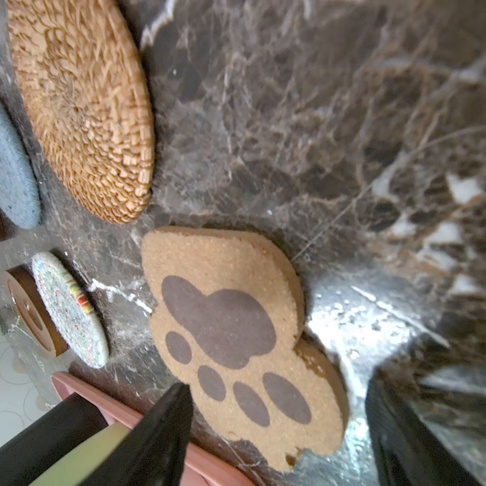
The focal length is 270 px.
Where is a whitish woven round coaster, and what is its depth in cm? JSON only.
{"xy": [70, 309], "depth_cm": 23.3}
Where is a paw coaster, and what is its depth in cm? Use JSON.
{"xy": [227, 319], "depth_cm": 12.9}
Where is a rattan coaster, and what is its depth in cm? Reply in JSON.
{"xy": [73, 49], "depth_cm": 11.1}
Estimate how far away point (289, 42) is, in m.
0.071
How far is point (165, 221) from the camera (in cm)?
12.9
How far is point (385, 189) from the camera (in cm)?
7.1
